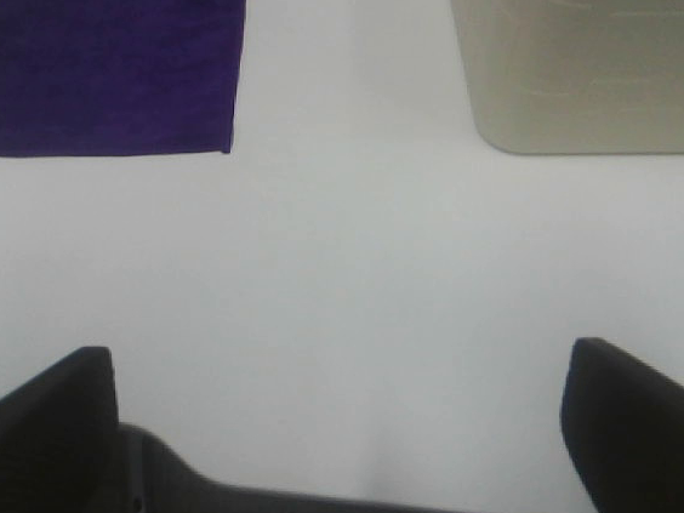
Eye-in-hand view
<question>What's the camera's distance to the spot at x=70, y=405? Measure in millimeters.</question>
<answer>102 mm</answer>
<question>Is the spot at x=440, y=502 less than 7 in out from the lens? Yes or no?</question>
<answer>no</answer>
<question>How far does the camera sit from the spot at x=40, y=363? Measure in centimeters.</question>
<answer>34.2 cm</answer>
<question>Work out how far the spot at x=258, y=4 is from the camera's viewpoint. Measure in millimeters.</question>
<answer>496 mm</answer>
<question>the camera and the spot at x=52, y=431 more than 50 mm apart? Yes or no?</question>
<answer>yes</answer>
